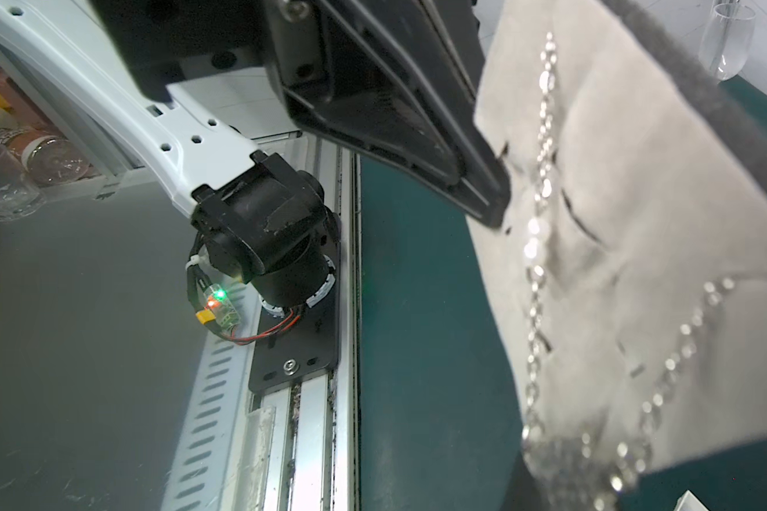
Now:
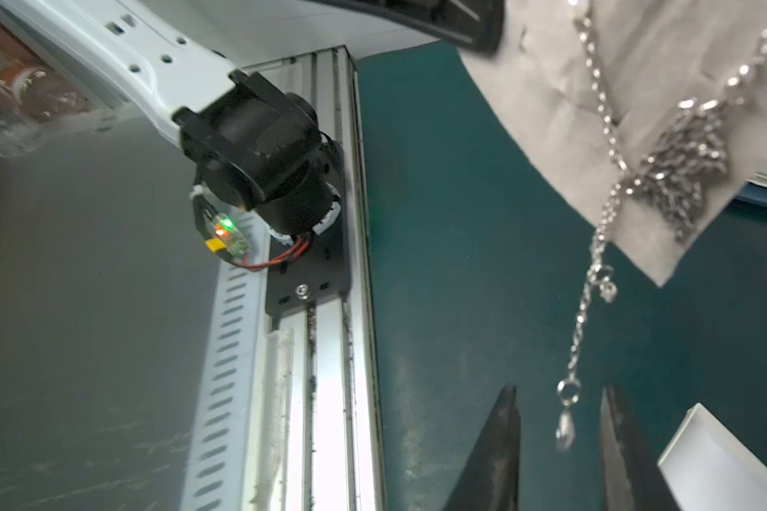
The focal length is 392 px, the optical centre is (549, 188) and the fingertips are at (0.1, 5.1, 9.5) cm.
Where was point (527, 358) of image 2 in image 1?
[515, 442]
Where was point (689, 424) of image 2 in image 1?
out of view
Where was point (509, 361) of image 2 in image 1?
[497, 445]
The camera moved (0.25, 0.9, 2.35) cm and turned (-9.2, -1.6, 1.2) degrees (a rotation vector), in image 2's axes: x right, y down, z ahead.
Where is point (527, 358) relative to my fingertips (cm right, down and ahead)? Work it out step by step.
Same point in image 1: (515, 442)
Lens distortion: small
Without the rotation = (515, 442) rotated by (9.2, 1.6, -1.2) degrees = (533, 361)
Shift in x = 533 - 527 = 6 px, too small to triangulate
Depth by eye ~ 33.4 cm
Right of the camera ~ -1.9 cm
Down from the camera ~ 13.6 cm
From the fingertips = (right, down, depth) - fingertips = (-1.9, 13.6, 33.4) - (0.1, 5.1, 9.5) = (-2.0, 8.5, 23.9) cm
Is that point where the fingertips would close? no
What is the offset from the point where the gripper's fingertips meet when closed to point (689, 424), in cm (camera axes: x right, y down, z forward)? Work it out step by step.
Same point in image 1: out of view, so can't triangulate
Depth by eye ~ 30.0 cm
Right of the camera ~ 10.7 cm
Down from the camera ~ 16.9 cm
From the fingertips = (right, down, depth) - fingertips = (10.7, 16.9, 30.0) - (0.1, 5.1, 9.5) = (10.6, 11.8, 20.5) cm
Is that point where the fingertips would close? no
